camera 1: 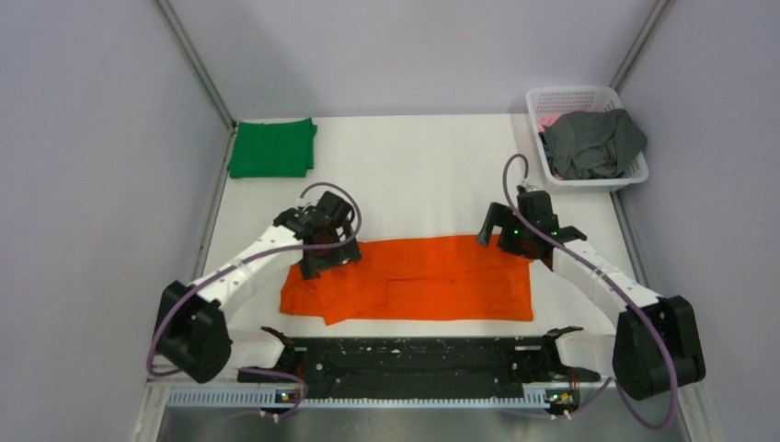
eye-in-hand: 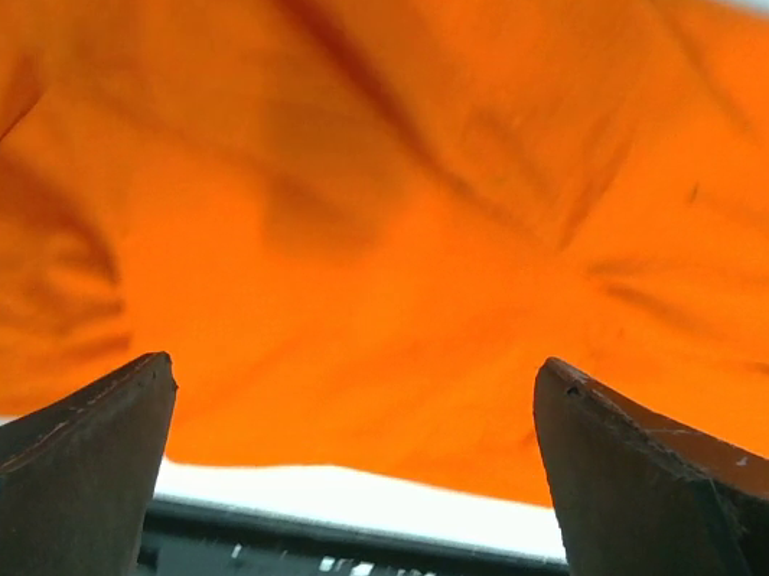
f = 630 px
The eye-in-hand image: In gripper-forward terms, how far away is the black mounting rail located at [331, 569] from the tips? 12 millimeters
